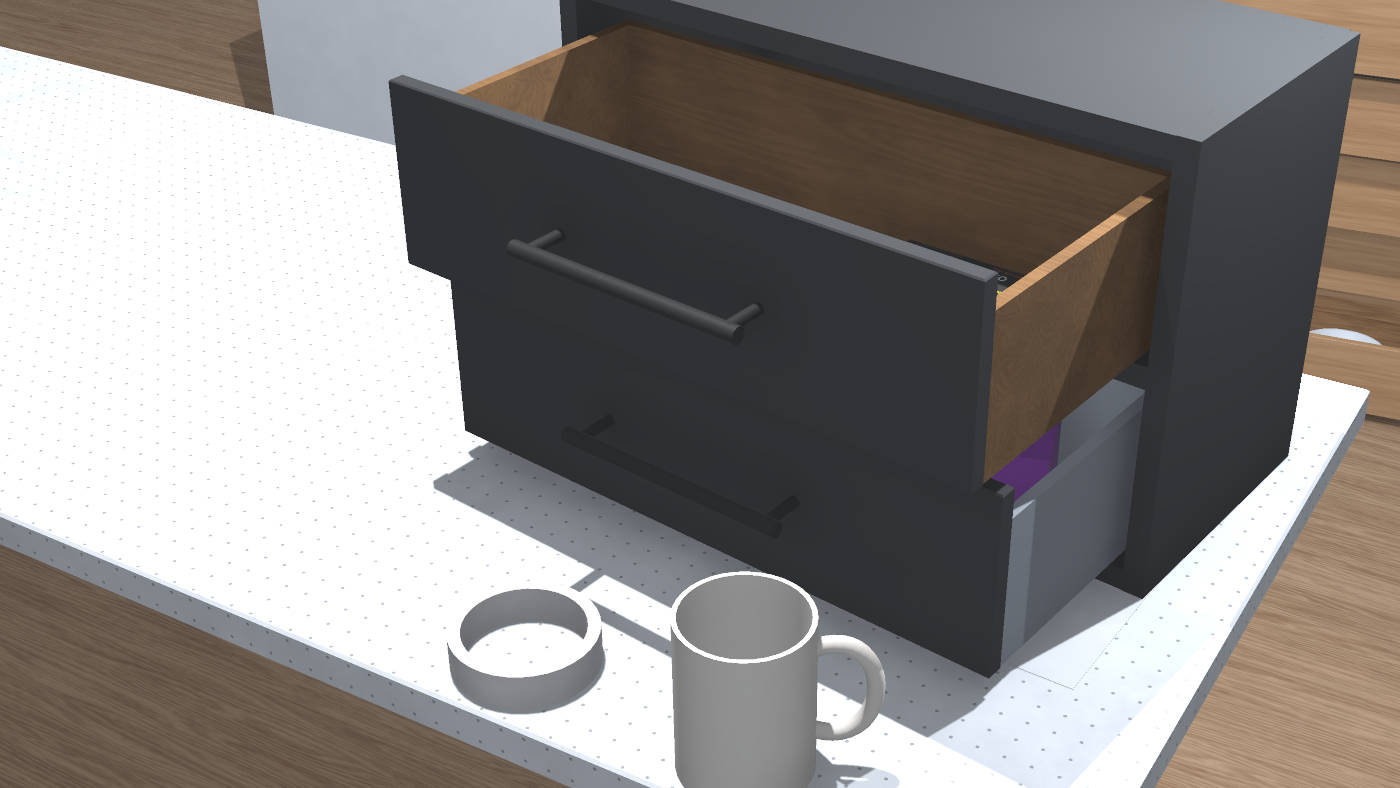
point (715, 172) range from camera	51.3 inches
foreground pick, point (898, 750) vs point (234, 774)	point (898, 750)
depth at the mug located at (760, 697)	38.3 inches
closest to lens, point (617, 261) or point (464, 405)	point (617, 261)
